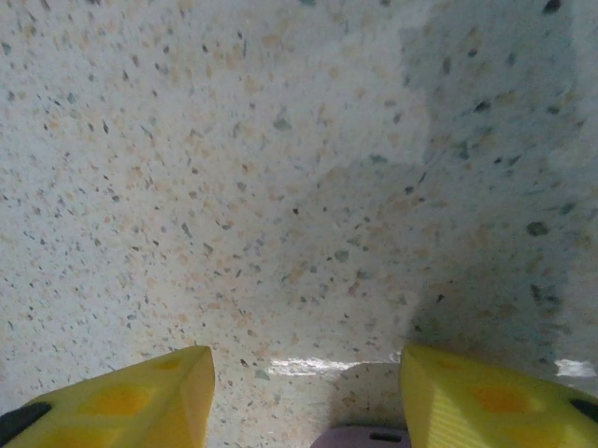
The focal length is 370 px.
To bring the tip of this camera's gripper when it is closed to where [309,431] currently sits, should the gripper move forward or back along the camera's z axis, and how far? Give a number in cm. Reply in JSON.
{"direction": "forward", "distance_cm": 2.8}

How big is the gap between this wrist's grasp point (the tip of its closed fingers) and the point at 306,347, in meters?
0.015

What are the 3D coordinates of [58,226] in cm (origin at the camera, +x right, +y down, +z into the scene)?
(-8.8, -0.1, 13.2)

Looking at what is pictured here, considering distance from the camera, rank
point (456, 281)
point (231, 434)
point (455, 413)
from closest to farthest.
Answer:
point (455, 413) → point (456, 281) → point (231, 434)

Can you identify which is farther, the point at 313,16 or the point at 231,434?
the point at 231,434

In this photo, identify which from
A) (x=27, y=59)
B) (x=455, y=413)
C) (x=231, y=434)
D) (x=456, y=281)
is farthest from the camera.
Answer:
(x=231, y=434)

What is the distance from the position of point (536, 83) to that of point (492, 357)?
2.40 inches

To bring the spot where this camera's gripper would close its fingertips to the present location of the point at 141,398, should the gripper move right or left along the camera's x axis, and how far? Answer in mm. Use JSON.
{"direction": "left", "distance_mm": 32}

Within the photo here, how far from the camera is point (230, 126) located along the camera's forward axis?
0.298ft

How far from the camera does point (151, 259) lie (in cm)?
11.9

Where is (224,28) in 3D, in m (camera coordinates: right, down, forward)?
(-0.017, -0.045, 0.082)

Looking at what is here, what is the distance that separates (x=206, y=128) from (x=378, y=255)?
0.054 metres

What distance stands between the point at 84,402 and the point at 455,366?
2.82 inches

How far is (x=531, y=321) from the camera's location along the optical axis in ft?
0.263

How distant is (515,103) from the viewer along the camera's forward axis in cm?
6.7

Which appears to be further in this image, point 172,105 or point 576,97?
point 172,105

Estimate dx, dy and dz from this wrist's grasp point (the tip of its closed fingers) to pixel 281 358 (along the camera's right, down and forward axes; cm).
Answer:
(-0.7, 0.6, 2.1)

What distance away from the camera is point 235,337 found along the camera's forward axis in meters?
0.118

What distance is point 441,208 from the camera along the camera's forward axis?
7.9 cm

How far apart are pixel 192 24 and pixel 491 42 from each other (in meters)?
0.064

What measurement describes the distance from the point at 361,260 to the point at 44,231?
12.1 centimetres

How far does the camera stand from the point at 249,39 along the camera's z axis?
3.19 inches

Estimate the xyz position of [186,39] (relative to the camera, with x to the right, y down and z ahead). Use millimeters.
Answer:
(-27, -45, 87)

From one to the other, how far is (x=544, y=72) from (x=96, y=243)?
0.135 meters

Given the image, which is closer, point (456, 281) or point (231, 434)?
point (456, 281)

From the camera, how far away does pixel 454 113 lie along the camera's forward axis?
0.233ft

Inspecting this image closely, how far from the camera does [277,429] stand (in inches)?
5.01
